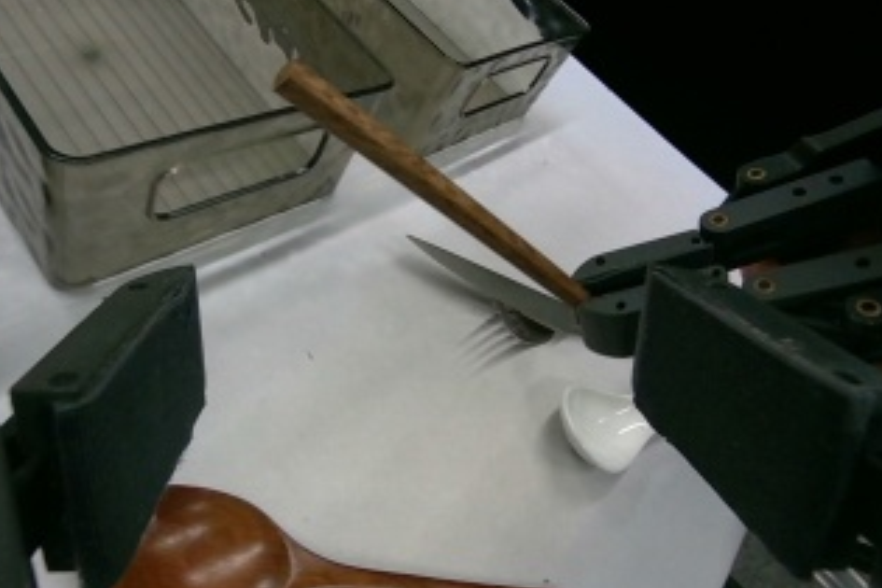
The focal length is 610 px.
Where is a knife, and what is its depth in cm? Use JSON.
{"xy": [485, 284], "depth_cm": 31.4}
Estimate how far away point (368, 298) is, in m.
0.295
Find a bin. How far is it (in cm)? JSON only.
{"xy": [130, 77], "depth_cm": 31.8}
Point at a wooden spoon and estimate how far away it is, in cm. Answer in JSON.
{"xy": [242, 553], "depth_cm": 19.3}
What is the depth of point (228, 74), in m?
0.348
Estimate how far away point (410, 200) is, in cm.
34.8
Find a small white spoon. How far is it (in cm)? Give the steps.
Location: (606, 427)
Edges: (579, 386), (628, 464)
Size in pixels = sqrt((628 - 579)^2 + (464 - 386)^2) = 92 px
Physical size ≈ 4.1 cm
Distance = focal length * physical size / size in pixels = 610 * 4.1 / 92 = 27.2 cm
